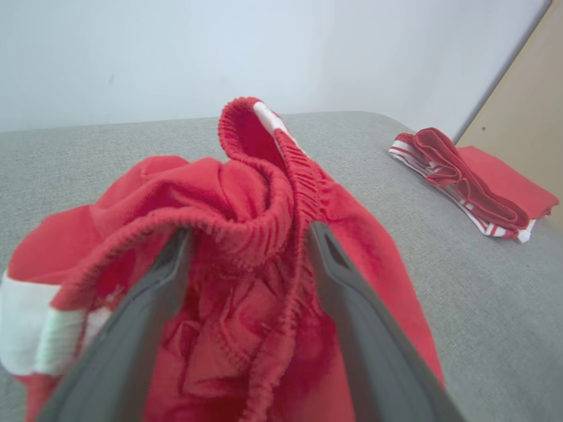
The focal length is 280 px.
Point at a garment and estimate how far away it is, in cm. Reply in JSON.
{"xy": [504, 203], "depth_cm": 28.1}
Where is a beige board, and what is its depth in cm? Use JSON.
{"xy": [545, 125], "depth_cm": 88.2}
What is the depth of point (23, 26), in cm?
32.6
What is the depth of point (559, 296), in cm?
25.6
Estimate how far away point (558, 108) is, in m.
0.84
